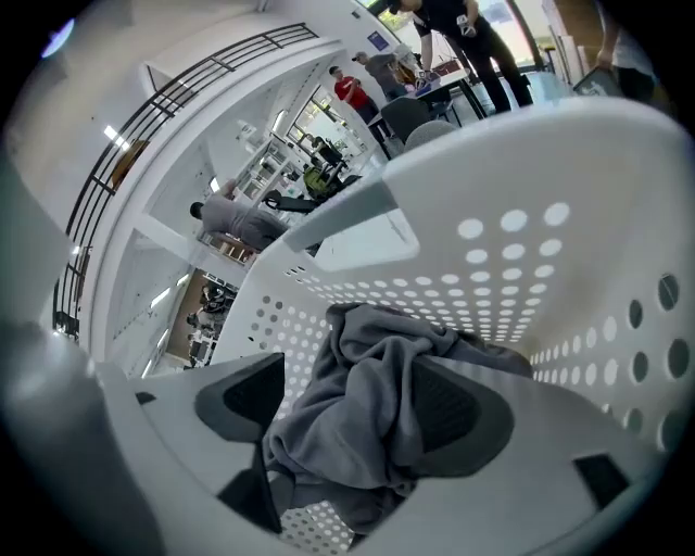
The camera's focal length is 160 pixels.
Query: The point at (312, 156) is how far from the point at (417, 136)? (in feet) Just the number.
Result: 24.6
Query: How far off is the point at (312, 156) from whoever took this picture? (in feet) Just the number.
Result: 20.1
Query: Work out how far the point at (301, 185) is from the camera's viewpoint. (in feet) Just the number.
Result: 7.1
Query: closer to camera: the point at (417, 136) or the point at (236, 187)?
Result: point at (417, 136)
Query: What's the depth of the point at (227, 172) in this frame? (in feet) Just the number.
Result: 11.2
